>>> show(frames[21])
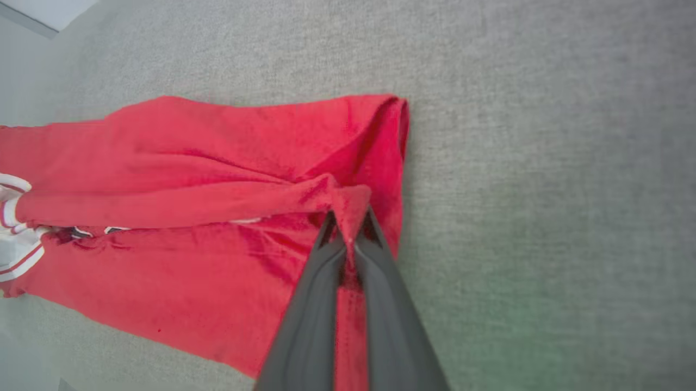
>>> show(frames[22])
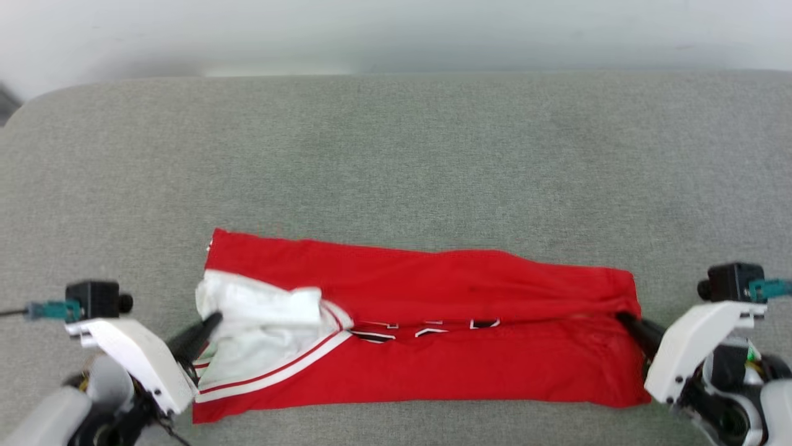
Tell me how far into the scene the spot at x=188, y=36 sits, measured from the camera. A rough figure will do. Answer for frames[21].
0.20 meters
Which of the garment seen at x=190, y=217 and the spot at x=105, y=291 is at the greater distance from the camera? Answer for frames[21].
the spot at x=105, y=291
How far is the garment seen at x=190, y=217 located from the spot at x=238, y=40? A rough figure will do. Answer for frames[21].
0.12 meters
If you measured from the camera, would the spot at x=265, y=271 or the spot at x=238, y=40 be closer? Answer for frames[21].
the spot at x=265, y=271
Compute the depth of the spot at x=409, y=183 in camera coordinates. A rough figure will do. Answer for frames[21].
0.11 meters
